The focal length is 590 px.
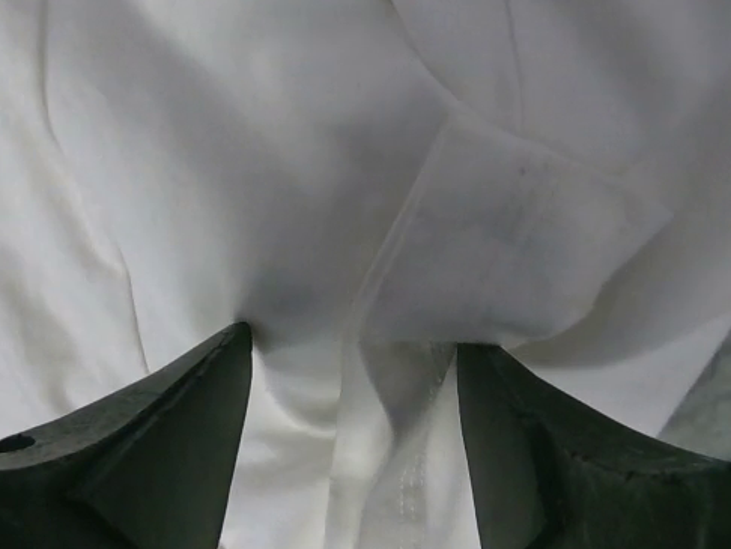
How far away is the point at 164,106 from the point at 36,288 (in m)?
0.070

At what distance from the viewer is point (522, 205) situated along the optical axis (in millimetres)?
121

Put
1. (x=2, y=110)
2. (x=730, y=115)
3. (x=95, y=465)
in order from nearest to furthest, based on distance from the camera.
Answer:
(x=95, y=465), (x=730, y=115), (x=2, y=110)

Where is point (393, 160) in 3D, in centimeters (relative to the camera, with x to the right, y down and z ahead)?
(0.6, -2.3, 12.1)

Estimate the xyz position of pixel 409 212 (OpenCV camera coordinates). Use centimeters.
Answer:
(0.9, -1.3, 12.6)

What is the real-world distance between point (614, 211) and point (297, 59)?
0.235 feet

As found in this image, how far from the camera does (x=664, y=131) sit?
114 mm

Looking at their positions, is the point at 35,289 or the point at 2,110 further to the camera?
the point at 35,289

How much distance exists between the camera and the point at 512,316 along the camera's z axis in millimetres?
133

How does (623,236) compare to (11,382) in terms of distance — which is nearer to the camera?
(623,236)

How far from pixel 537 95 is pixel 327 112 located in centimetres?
4.1

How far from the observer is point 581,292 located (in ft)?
0.429

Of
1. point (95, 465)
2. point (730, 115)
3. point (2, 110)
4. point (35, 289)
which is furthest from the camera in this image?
point (35, 289)

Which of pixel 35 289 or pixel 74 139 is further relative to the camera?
pixel 35 289

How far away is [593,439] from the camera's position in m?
0.078

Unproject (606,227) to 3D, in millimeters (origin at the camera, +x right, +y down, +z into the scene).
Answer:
(51, -10, 124)

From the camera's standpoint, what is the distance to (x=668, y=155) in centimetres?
11.7

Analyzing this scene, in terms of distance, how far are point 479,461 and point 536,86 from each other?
7.4cm

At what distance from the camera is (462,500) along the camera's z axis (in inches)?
6.64

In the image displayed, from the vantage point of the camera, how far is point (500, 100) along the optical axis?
0.113 meters

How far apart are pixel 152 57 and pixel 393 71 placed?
4.9 centimetres

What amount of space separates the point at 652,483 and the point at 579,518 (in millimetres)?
18

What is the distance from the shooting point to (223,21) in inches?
4.41
